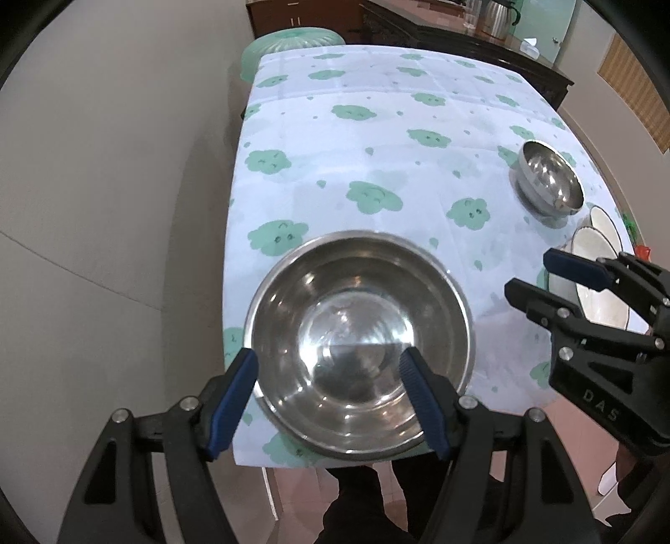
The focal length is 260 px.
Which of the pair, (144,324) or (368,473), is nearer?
(144,324)

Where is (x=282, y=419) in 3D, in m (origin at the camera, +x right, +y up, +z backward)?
(-0.033, -0.095, -0.165)

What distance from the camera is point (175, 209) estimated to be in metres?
0.552

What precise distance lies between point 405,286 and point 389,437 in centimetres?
13.1

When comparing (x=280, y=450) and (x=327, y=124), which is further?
(x=327, y=124)

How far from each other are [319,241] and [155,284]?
1.428 feet

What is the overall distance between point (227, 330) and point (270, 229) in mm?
122

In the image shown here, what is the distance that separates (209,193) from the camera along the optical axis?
2.509 ft

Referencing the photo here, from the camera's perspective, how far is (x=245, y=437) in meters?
0.218

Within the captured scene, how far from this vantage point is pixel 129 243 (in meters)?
0.379

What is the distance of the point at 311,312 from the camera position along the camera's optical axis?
0.243 metres

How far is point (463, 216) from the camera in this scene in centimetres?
27.7

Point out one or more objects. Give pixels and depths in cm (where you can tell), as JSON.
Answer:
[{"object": "wall", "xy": [105, 188]}, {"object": "large steel bowl", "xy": [362, 340], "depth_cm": 23.9}]

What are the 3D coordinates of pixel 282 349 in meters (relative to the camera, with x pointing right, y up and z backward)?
(-0.040, -0.055, -0.216)

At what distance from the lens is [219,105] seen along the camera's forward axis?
842 mm

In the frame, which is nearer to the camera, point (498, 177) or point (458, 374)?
point (458, 374)

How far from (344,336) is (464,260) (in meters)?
0.160

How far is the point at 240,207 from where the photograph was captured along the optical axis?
296 mm
